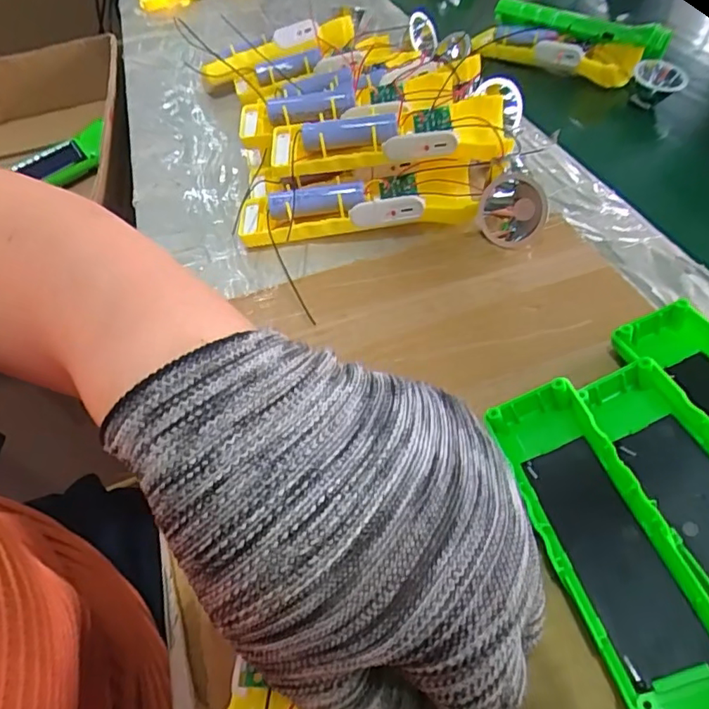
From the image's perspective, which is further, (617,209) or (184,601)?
(617,209)

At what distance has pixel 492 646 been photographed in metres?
0.119

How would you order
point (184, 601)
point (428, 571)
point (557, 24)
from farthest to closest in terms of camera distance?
point (557, 24) → point (184, 601) → point (428, 571)

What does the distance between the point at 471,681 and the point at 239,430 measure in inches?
3.04

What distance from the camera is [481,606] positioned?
0.381 feet

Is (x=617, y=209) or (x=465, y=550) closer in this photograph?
(x=465, y=550)

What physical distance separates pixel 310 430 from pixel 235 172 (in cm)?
38.2

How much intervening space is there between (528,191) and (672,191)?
80.6cm

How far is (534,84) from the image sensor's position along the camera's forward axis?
21.68 inches

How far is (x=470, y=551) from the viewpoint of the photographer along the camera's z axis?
0.391 ft

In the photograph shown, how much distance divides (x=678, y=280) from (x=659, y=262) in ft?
0.055

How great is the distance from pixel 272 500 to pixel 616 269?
282mm

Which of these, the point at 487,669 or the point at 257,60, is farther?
the point at 257,60

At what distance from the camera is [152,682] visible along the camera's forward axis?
295 millimetres

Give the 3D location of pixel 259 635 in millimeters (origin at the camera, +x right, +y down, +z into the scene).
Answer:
(-22, 64, 123)

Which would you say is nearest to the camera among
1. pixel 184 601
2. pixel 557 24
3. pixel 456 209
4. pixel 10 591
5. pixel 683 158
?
pixel 10 591

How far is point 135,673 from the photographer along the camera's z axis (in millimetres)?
285

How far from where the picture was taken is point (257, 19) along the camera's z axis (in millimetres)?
737

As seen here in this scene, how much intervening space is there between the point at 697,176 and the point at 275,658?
1.091 m

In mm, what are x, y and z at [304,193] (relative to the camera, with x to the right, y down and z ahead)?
(-34, -110, 366)

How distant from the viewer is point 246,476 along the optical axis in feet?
0.396

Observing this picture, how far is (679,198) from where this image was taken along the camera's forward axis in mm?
981

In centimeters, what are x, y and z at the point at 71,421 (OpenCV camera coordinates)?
(-32.4, 7.7, 61.3)
